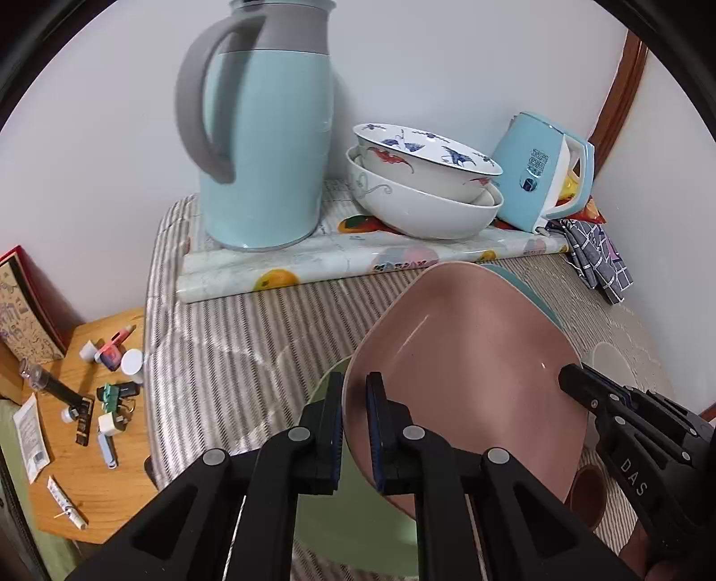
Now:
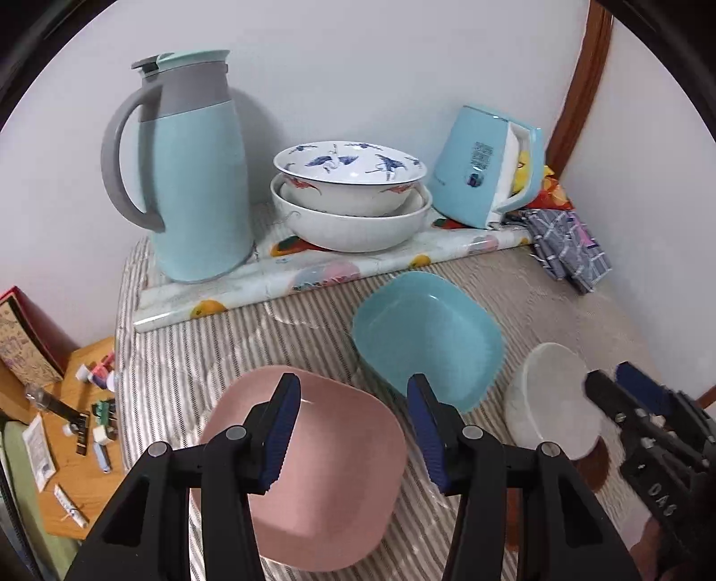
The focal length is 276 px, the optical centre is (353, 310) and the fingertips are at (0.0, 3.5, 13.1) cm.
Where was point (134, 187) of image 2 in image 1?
[210, 124]
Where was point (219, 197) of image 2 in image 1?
[305, 154]
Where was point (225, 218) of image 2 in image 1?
[304, 180]
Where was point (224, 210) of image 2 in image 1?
[306, 171]
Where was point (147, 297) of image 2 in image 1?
[192, 263]
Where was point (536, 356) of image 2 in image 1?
[595, 354]
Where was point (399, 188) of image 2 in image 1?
[485, 179]
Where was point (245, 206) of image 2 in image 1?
[322, 173]
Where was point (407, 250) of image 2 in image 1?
[475, 243]
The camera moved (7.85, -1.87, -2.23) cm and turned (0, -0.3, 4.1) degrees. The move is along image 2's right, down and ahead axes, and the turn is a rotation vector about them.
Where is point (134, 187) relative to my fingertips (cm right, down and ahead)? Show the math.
In image 1: (210, 124)
Lens distortion: too large to triangulate
Depth by eye: about 17.0 cm
Right of the camera: about -19.6 cm
Down from the camera: about -11.0 cm
Offset = (right, down, depth) - fingertips = (-19.6, -11.0, 17.0) - (0.0, 3.5, 13.1) = (-19.6, -14.5, 3.9) cm
Would closing now pinch that exact spot? no
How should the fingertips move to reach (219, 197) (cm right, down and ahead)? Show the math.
In image 1: (305, 154)
Lens distortion: too large to triangulate
Depth by eye: about 22.3 cm
Right of the camera: about -12.7 cm
Down from the camera: about -10.7 cm
Offset = (right, down, depth) - fingertips = (-12.7, -10.7, 22.3) - (0.0, 3.5, 13.1) = (-12.7, -14.2, 9.2) cm
Would closing now pinch that exact spot? no
